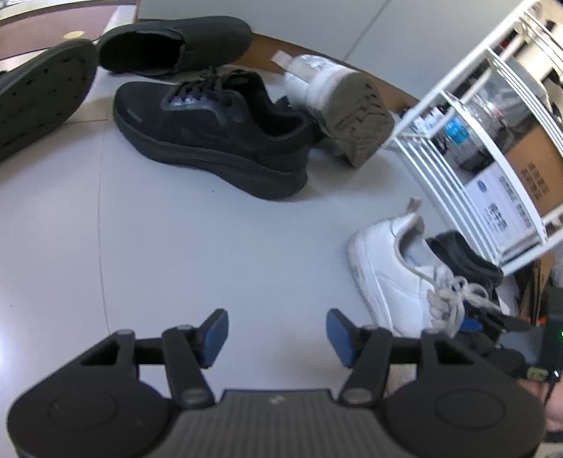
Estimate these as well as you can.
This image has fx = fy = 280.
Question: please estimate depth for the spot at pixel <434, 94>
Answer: 0.486 meters

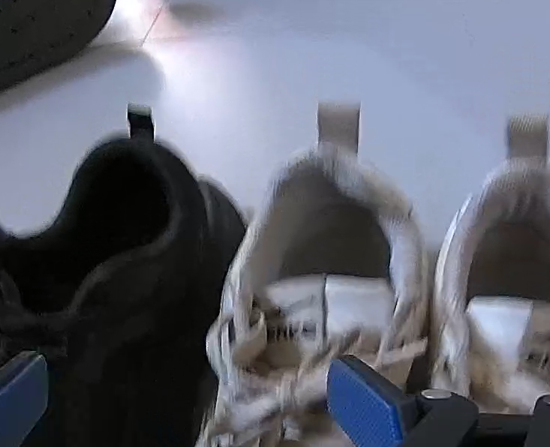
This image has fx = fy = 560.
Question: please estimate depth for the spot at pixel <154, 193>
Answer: 0.301 meters

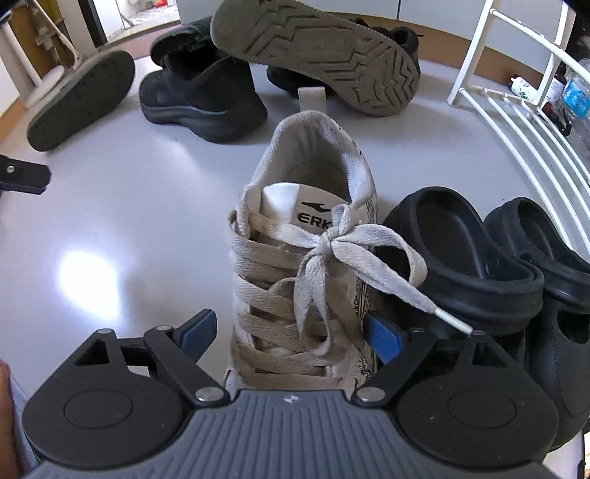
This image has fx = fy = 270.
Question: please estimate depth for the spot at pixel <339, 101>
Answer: 0.372 meters

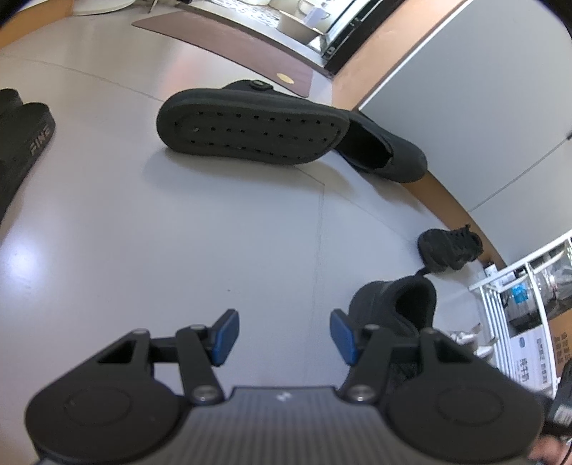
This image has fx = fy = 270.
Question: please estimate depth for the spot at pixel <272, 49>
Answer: 0.738 meters

